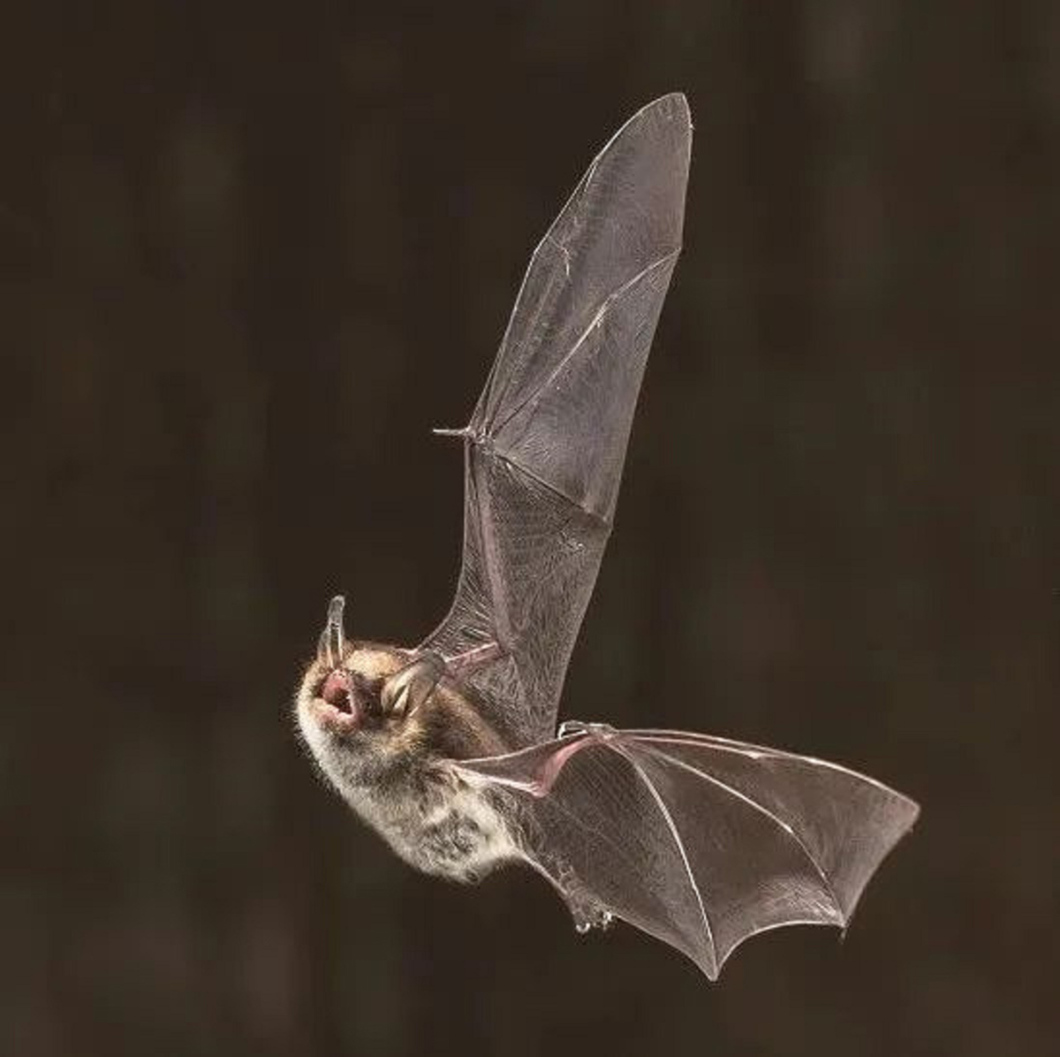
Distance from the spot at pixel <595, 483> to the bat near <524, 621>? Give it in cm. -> 3.6 centimetres.
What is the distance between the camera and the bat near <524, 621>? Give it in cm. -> 59.2 centimetres.
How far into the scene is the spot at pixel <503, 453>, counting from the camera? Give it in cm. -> 60.8 centimetres.
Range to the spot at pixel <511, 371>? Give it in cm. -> 59.3 centimetres.
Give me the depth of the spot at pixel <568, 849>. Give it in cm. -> 57.6 centimetres.
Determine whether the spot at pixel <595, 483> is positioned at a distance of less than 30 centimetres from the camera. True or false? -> False.
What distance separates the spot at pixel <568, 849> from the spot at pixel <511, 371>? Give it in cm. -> 9.2 centimetres.
